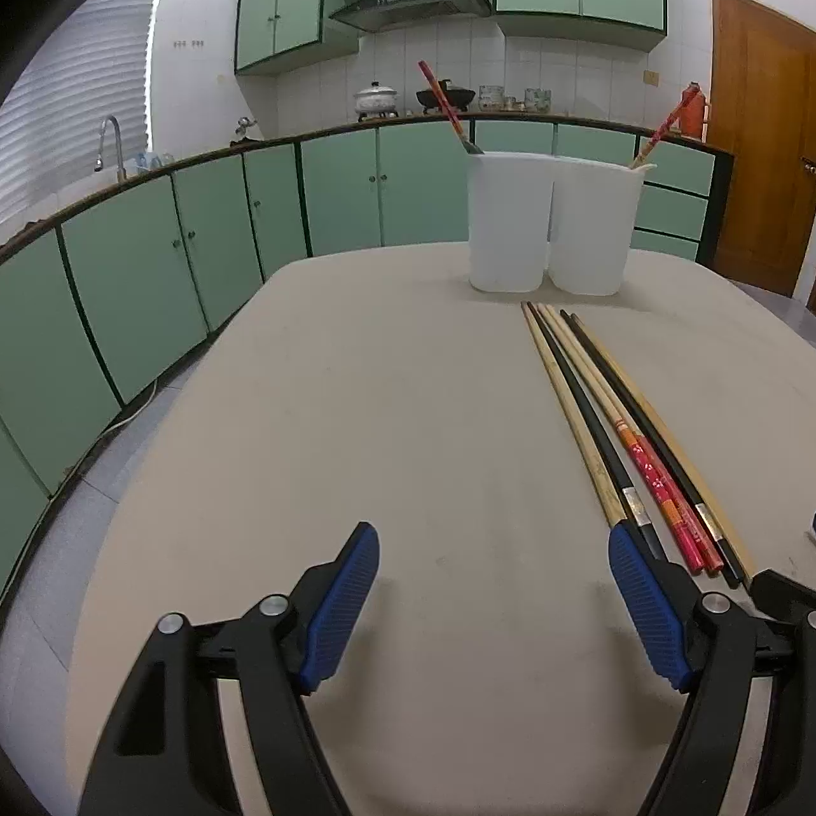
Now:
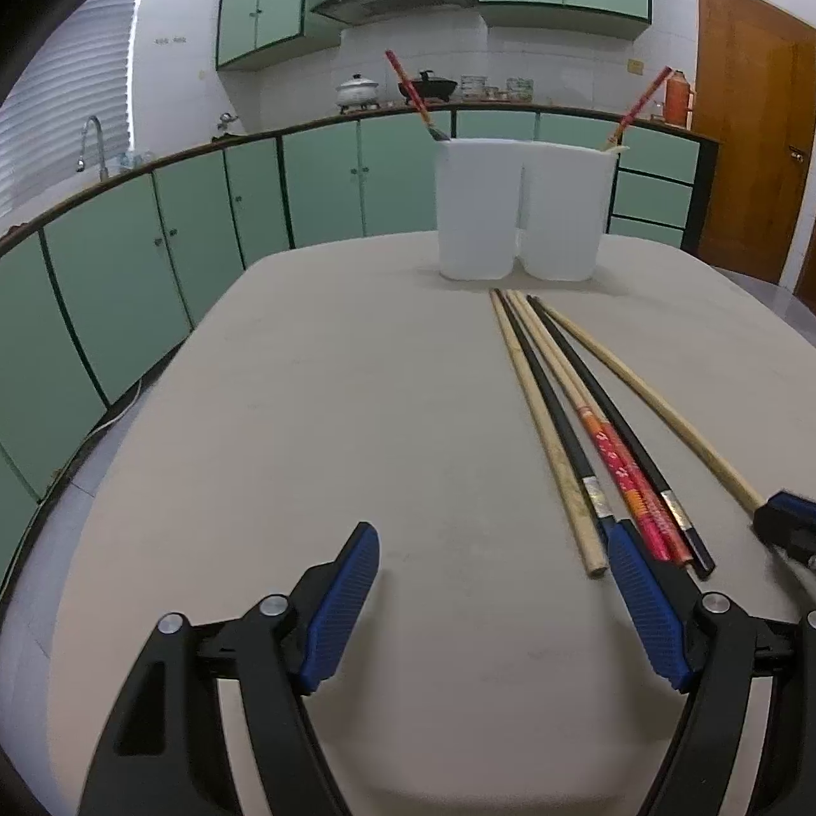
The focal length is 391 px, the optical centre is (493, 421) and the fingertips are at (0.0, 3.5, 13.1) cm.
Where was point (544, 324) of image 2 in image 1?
[577, 339]
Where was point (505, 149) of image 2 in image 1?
[538, 165]
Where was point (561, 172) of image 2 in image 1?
[592, 189]
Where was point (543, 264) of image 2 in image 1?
[571, 279]
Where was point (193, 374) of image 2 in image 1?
[219, 379]
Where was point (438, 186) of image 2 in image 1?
[471, 199]
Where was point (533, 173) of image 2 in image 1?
[564, 189]
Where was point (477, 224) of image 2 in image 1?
[509, 238]
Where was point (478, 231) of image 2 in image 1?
[510, 245]
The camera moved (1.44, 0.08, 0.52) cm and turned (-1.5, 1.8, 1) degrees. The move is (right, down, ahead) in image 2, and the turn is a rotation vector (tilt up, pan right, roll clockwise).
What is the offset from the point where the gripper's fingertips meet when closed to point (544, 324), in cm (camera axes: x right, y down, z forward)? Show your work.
In image 1: (577, 339)
Lens distortion: too large to triangulate
Depth by eye ≈ 26.7 cm
Right of the camera ≈ 3.6 cm
Down from the camera ≈ -6.8 cm
From the fingertips = (right, down, depth) − fingertips = (3.6, -6.8, 26.7) − (0.0, 3.5, 13.1) = (3.6, -10.3, 13.6) cm
Is that point where the fingertips would close? no
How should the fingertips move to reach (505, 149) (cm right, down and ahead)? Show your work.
In image 1: (538, 165)
Lens distortion: too large to triangulate
Depth by eye ≈ 24.1 cm
Right of the camera ≈ 0.9 cm
Down from the camera ≈ -20.4 cm
From the fingertips = (right, down, depth) − fingertips = (0.9, -20.4, 24.1) − (0.0, 3.5, 13.1) = (0.9, -23.9, 11.0) cm
Is that point where the fingertips would close? no
